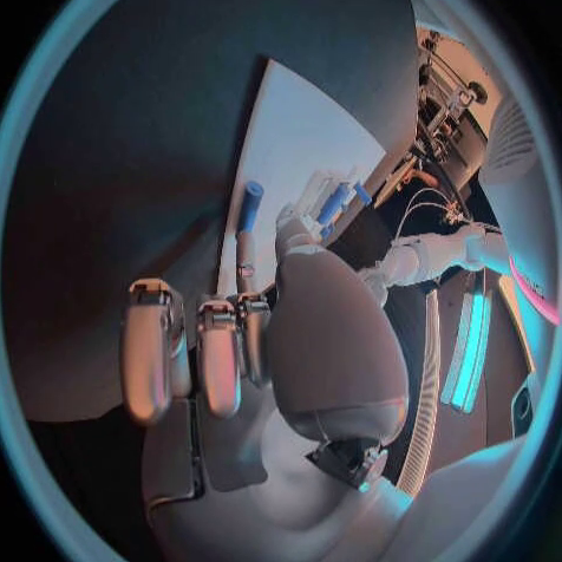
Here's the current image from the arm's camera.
* **depth order pixel [210, 239] vs pixel [185, 124] - farther:** pixel [210, 239]
* **depth order pixel [376, 143] vs pixel [265, 182] - farther:** pixel [376, 143]
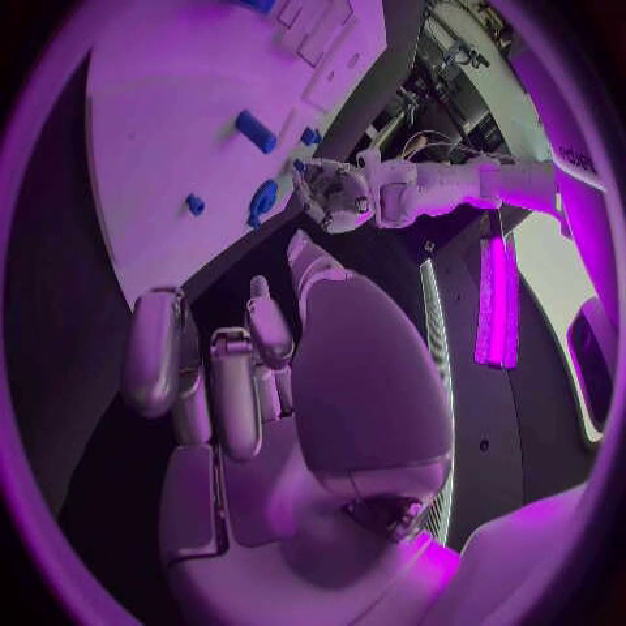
* **depth order pixel [206, 217] vs pixel [380, 140] - farther:** pixel [380, 140]
* **depth order pixel [301, 134] vs pixel [194, 286] - farther:** pixel [194, 286]
